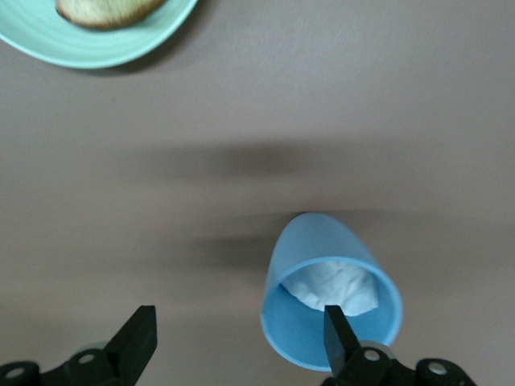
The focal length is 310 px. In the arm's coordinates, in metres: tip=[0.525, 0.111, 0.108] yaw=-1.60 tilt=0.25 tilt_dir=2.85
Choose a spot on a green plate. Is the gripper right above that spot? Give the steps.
Green plate: pixel (48, 44)
Where the gripper would land: (256, 224)
Error right in the picture ≈ -0.146 m
Error up in the picture ≈ 0.145 m
Picture right, in the arm's axes = (cos(yaw), sin(yaw)) = (cos(-1.60), sin(-1.60)) = (-0.029, -1.000)
Picture up, in the arm's axes = (-sin(yaw), cos(yaw)) = (1.000, -0.029)
Move = error right × picture right + error up × picture up = -0.146 × (-0.029, -1.000) + 0.145 × (1.000, -0.029) = (0.149, 0.142) m
New position = tip + move = (0.525, 0.111) + (0.149, 0.142) = (0.674, 0.253) m
Length of the move = √(0.149² + 0.142²) = 0.206 m
Lined up (within 0.02 m)? 0.206 ≥ 0.02, so no
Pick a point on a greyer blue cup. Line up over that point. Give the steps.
Greyer blue cup: pixel (329, 292)
Where the gripper would land: (256, 224)
Error right in the picture ≈ 0.057 m
Error up in the picture ≈ -0.031 m
Picture right, in the arm's axes = (cos(yaw), sin(yaw)) = (cos(-1.60), sin(-1.60)) = (-0.029, -1.000)
Picture up, in the arm's axes = (-sin(yaw), cos(yaw)) = (1.000, -0.029)
Move = error right × picture right + error up × picture up = 0.057 × (-0.029, -1.000) + (-0.031) × (1.000, -0.029) = (-0.033, -0.056) m
New position = tip + move = (0.525, 0.111) + (-0.033, -0.056) = (0.492, 0.055) m
Length of the move = √((-0.033)² + (-0.056)²) = 0.065 m
Lined up already (within 0.02 m)? 0.065 ≥ 0.02, so no
